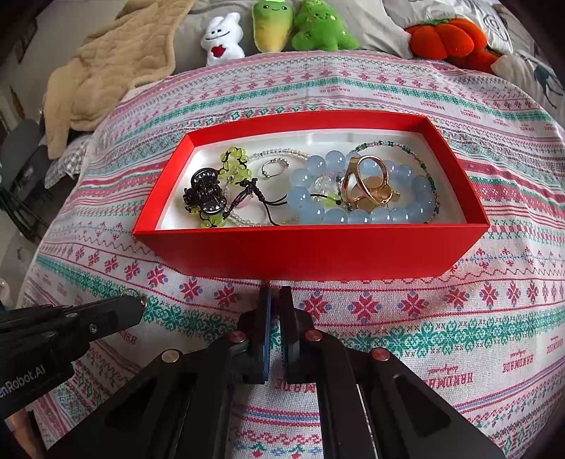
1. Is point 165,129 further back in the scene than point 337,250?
yep
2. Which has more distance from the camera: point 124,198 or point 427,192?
point 124,198
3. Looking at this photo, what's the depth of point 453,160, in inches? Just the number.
3.4
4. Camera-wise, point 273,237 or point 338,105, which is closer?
point 273,237
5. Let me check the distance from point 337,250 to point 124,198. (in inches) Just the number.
8.7
